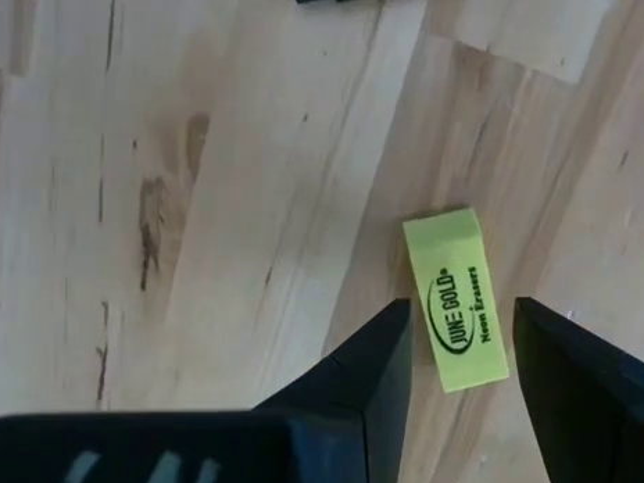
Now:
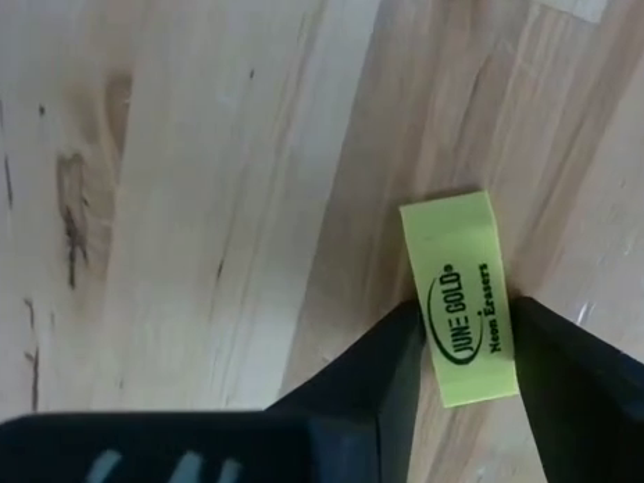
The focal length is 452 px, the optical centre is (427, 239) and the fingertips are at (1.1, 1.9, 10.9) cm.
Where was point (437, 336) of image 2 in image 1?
[436, 329]
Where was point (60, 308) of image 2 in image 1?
[131, 309]
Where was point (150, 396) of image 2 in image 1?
[201, 385]
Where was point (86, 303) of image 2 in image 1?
[154, 304]
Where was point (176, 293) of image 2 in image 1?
[230, 296]
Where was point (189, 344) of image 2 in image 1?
[238, 340]
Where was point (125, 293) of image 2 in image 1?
[186, 296]
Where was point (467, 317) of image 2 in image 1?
[461, 312]
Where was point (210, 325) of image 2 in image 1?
[257, 323]
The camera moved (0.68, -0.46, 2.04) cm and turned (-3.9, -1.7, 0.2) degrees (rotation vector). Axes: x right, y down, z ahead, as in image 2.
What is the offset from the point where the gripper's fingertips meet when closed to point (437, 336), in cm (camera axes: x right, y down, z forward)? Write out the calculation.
In image 1: (436, 329)
Lens distortion: small
Corrected for the turn = (436, 329) rotated by (3.9, 1.7, -0.2) degrees = (450, 297)
Shift in y = 297 - 336 = -39 px
Pixels from centre = 297 - 239 = 58 px
Depth = (focal length · move down - pixels from centre · move ahead) / shift = (452 · (-0.46) - 58 · 2.04) / (-39) = (-207.92 - 118.32) / (-39) = -326.24 / (-39) = 8.4 cm
Right of the camera = (x - centre x) · depth / focal length = (437 - 427) · 8.4 / 452 = 0.2 cm
Down from the camera = (y - centre y) · depth / focal length = (336 - 239) · 8.4 / 452 = 1.8 cm
From the fingertips = (right, down, depth) - fingertips = (0.2, 1.8, 8.4) - (1.1, 1.9, 10.9) = (-0.9, -0.1, -2.5) cm
Between the fingers? yes
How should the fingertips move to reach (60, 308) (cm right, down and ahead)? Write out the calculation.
In image 1: (131, 309)
Lens distortion: small
Corrected for the turn = (131, 309) rotated by (3.9, 1.7, -0.2) degrees = (152, 278)
Shift in x = 152 - 60 = 92 px
Pixels from centre = 152 - 427 = -275 px
Depth = (focal length · move right - pixels from centre · move ahead) / shift = (452 · 0.68 - (-275) · 2.04) / 92 = (307.36 - (-561)) / 92 = 868.36 / 92 = 9.4 cm
Right of the camera ≈ -7.8 cm
Down from the camera ≈ 1.5 cm
From the fingertips = (right, down, depth) - fingertips = (-7.8, 1.5, 9.4) - (1.1, 1.9, 10.9) = (-8.9, -0.4, -1.5) cm
Between the fingers? no
